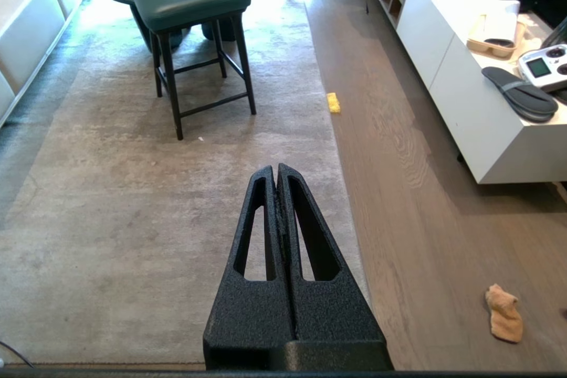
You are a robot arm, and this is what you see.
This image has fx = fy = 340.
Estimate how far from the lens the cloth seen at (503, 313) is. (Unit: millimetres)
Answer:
~1061 millimetres
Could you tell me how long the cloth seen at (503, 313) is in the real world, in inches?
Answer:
~6.7 inches
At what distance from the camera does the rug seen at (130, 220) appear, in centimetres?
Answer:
~137.6 centimetres
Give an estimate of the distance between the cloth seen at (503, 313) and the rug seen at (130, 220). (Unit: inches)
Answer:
~53.3 inches
